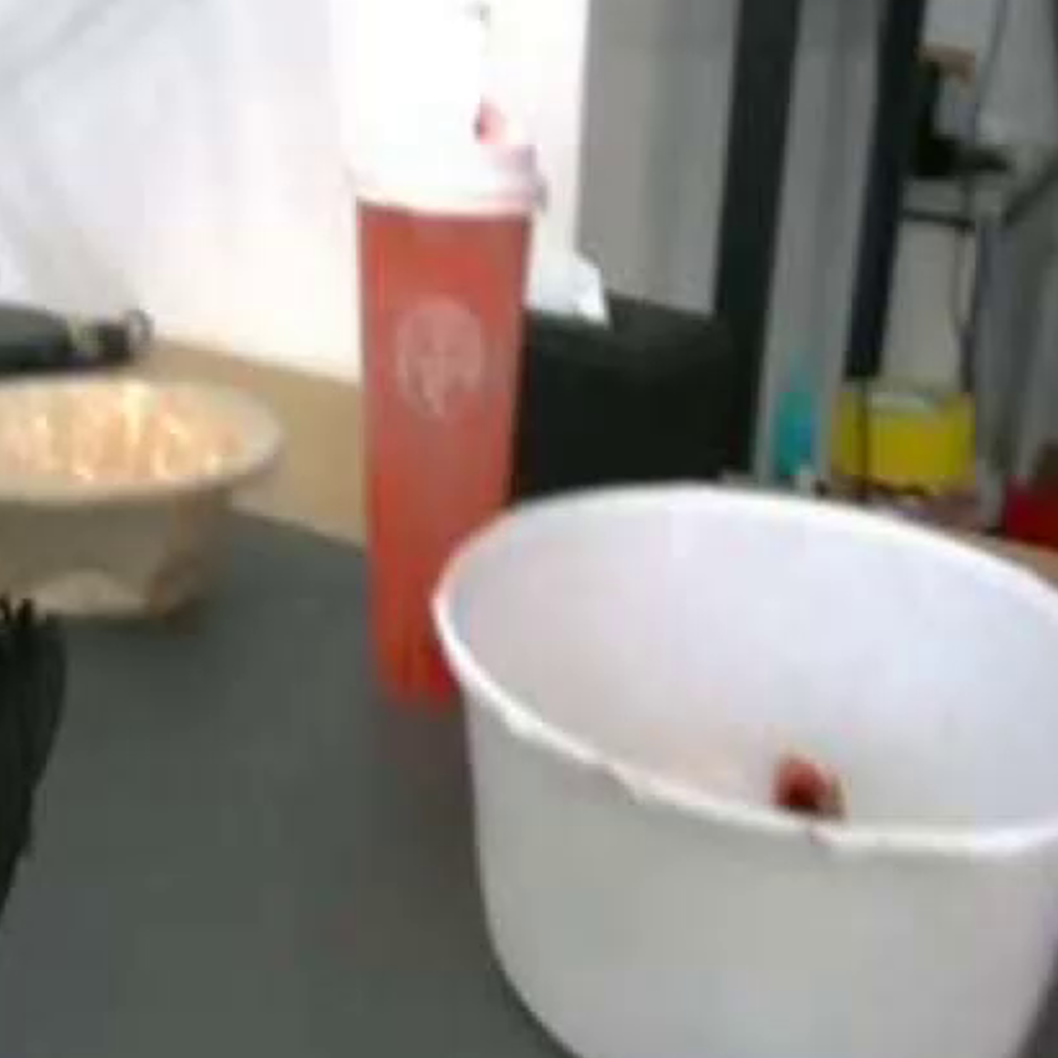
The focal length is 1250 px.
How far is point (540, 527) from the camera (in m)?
0.495
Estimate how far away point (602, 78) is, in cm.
93.9
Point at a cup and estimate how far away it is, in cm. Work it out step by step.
Location: (442, 238)
Opposite edges: (365, 424), (514, 424)
Size in the image = 514 - 365 = 149 px
Actual size ≈ 6.7 cm
Distance = focal length · actual size / size in the image = 1250 · 6.7 / 149 = 56.2 cm
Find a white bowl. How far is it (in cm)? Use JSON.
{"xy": [793, 979], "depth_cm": 34.1}
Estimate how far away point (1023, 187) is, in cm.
239.1
